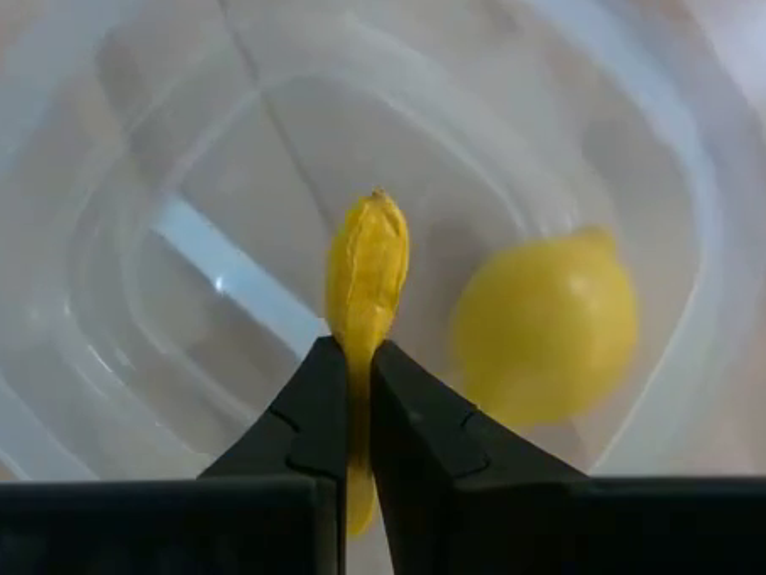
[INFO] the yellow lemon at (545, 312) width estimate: 50 mm.
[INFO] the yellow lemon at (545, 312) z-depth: 143 mm.
